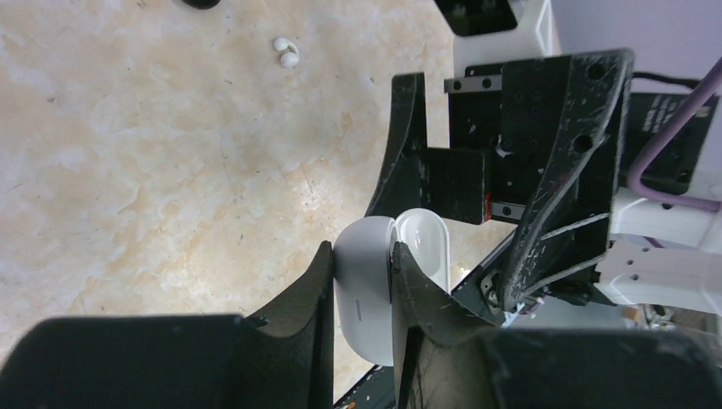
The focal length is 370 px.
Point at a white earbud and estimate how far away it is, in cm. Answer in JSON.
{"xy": [282, 43], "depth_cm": 34.8}
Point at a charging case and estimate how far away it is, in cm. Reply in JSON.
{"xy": [367, 239], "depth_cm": 13.7}
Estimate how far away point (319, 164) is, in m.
0.390
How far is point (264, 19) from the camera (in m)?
0.344
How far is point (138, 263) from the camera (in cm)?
30.7
